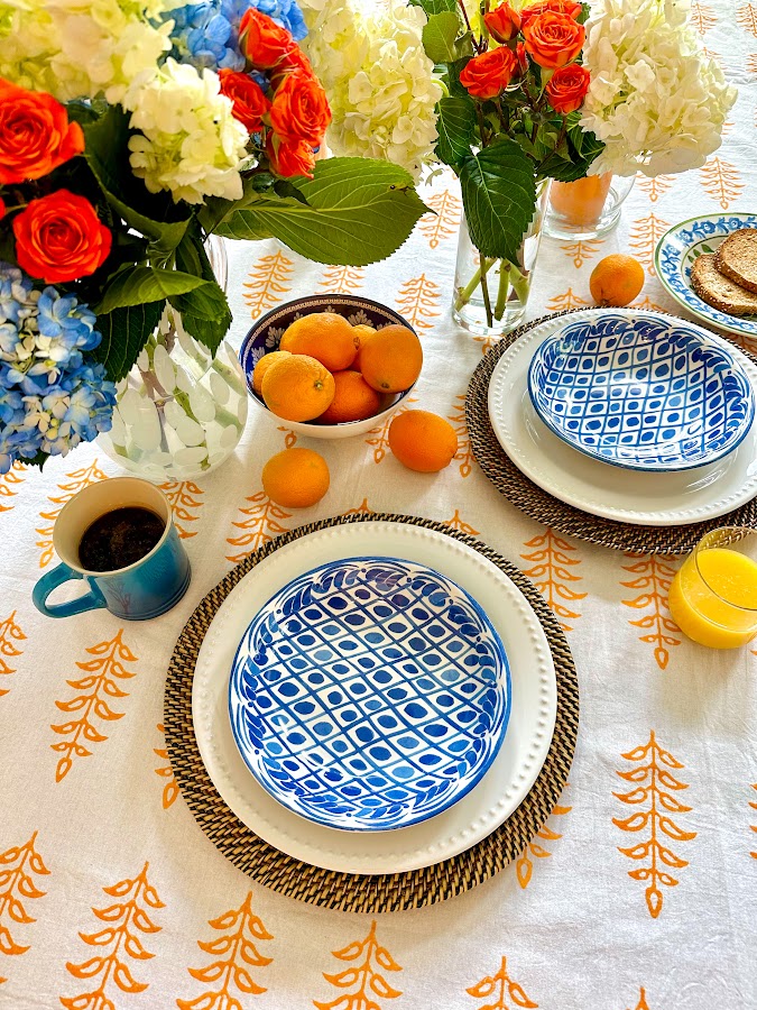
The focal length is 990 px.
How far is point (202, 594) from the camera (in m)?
0.95
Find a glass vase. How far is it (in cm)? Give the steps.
Pixel: (178, 402)
Edge pixels: (154, 478), (219, 240)
Size in the image = sqrt((219 - 154)^2 + (478 - 240)^2) = 247 px
Physical size: about 23.9 cm
Distance from the camera = focal length * physical size / size in the image = 990 * 23.9 / 247 = 95.8 cm
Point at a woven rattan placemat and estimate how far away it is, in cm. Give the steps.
Pixel: (359, 884)
Edge pixels: (171, 753), (564, 780)
Size in the image = sqrt((564 - 171)^2 + (780 - 753)^2) = 394 px
Physical size: about 31.6 cm
Distance from the camera = focal length * physical size / size in the image = 990 * 31.6 / 394 = 79.4 cm
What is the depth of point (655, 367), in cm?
108.1
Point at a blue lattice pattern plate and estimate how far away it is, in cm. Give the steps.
Pixel: (370, 695)
Edge pixels: (233, 733), (505, 654)
Size in the image = sqrt((505 - 233)^2 + (733 - 654)^2) = 283 px
Physical size: about 24.4 cm
Distance from the camera = focal length * physical size / size in the image = 990 * 24.4 / 283 = 85.4 cm
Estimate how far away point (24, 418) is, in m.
0.70
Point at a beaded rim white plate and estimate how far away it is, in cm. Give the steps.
Pixel: (448, 822)
Edge pixels: (195, 734), (555, 677)
Size in the image = sqrt((555 - 195)^2 + (734 - 677)^2) = 364 px
Physical size: about 31.0 cm
Distance from the camera = focal length * physical size / size in the image = 990 * 31.0 / 364 = 84.3 cm
